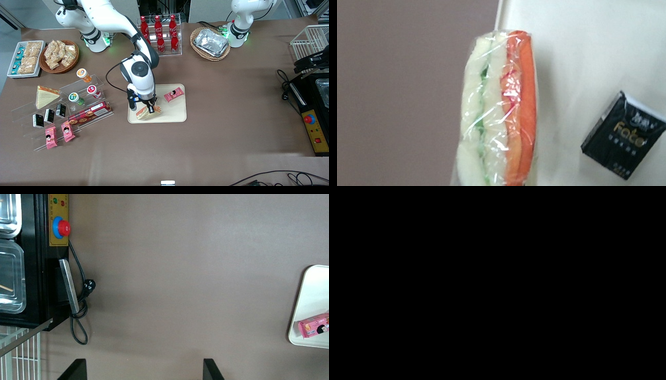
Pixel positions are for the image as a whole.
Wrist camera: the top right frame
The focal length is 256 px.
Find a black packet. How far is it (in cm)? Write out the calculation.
Location: (625, 133)
Opposite edges: (603, 165), (645, 107)
Size in pixels = √((645 - 603)² + (165 - 107)²) = 72 px
Real size ≈ 6.8 cm
Distance from the camera = focal length × real size / size in pixels = 256 × 6.8 / 72 = 24.2 cm
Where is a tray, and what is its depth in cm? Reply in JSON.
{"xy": [567, 63], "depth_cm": 27.3}
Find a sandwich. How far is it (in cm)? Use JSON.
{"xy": [496, 136], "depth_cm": 12.7}
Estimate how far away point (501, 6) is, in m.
0.28
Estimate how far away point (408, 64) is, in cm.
30.7
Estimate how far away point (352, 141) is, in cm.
33.2
